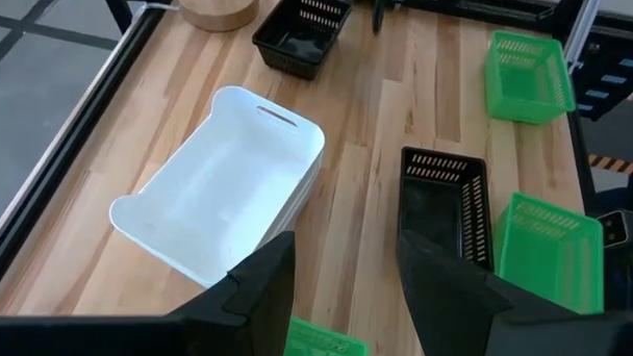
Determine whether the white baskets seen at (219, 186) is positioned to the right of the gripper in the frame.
Nope
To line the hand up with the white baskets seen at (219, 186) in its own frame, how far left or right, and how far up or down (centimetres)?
13.9 centimeters left and 8.7 centimeters down
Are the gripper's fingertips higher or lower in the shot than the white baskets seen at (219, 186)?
Lower
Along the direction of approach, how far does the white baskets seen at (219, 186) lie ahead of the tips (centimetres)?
About 30.5 centimeters
